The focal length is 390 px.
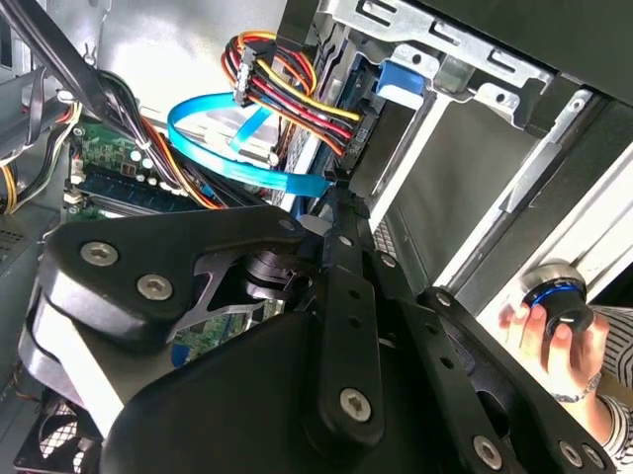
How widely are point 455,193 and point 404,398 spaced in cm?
17.9

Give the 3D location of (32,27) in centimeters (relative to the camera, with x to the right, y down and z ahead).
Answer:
(-11.2, -8.3, 15.4)

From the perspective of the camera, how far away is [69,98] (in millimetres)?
244

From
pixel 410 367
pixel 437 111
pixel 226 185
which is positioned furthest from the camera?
pixel 226 185

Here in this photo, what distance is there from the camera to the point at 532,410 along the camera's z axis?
86mm

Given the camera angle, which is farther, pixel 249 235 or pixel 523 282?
pixel 523 282

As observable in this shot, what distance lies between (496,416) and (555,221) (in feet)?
0.314

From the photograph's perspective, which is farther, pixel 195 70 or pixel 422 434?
pixel 195 70

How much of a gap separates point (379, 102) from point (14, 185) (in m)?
0.282

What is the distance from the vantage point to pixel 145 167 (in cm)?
29.7

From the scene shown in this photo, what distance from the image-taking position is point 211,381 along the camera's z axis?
2.47 inches

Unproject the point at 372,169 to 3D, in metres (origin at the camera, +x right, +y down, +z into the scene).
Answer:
(0.024, -0.028, 0.166)

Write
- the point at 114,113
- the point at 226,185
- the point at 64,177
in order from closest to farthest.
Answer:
the point at 114,113, the point at 226,185, the point at 64,177

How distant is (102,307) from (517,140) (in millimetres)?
188

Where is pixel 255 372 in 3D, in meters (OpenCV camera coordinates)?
(-0.010, 0.024, 0.068)

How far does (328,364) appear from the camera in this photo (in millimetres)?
68

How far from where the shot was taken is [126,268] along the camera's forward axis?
0.073m

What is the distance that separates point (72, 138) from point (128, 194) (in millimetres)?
57

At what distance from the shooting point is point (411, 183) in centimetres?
29.6

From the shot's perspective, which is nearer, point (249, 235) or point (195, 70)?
point (249, 235)

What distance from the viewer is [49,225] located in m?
0.320

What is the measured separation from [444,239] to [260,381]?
0.189m

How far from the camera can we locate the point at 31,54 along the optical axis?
0.260 metres
